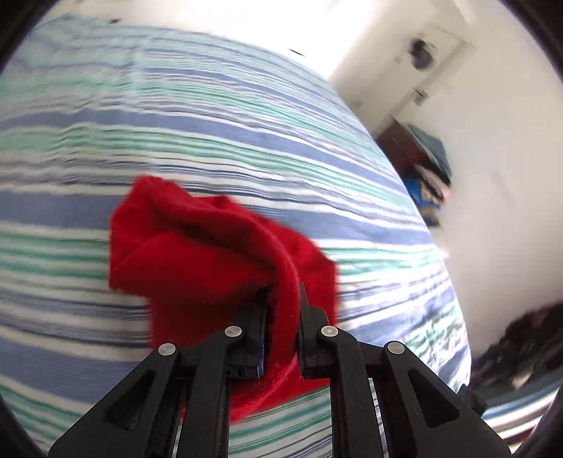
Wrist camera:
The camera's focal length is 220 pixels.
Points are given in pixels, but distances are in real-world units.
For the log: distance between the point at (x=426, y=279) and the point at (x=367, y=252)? 26.6 centimetres
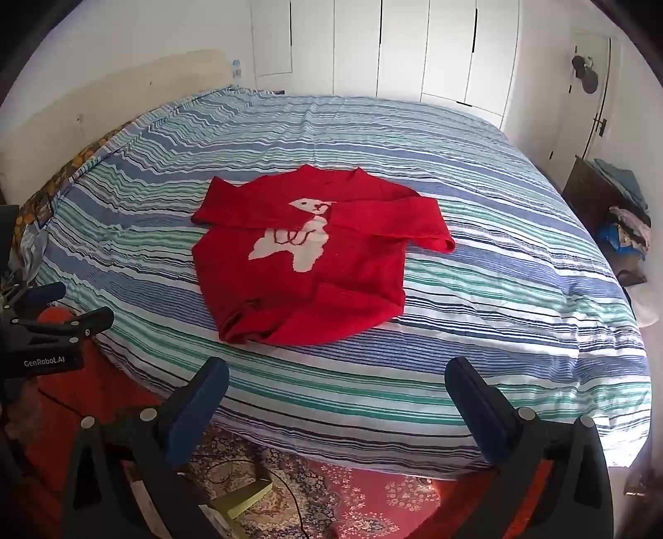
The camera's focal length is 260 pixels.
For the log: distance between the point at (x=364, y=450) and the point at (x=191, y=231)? 49.0 centimetres
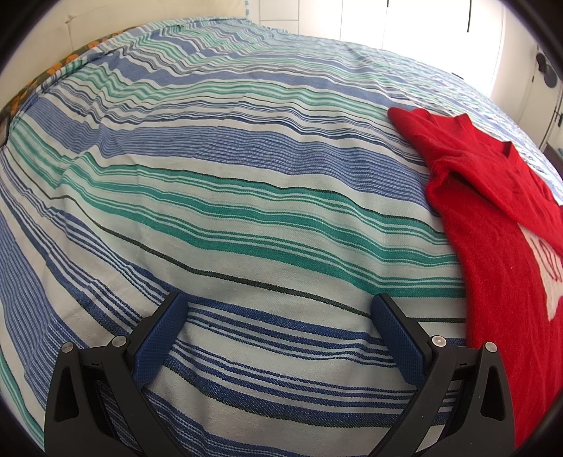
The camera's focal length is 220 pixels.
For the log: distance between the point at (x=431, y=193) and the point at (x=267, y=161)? 12.4 centimetres
